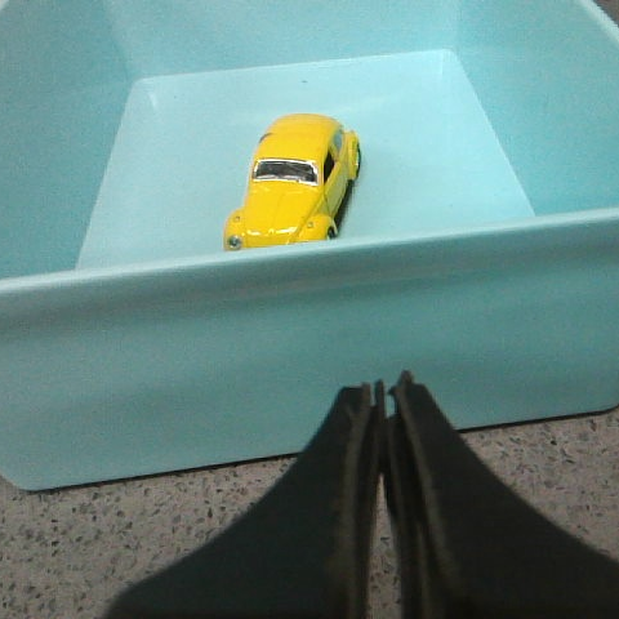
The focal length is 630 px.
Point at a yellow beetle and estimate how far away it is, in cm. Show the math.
Pixel: (307, 157)
Edge pixels: (251, 174), (341, 205)
Size in pixels = √((341 - 251)² + (205 - 174)²) = 95 px
Actual size ≈ 4.5 cm
Distance from the camera = focal length · actual size / size in pixels = 630 · 4.5 / 95 = 29.8 cm
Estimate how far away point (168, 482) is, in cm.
22.0
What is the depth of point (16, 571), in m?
0.20
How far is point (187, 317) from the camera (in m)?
0.16
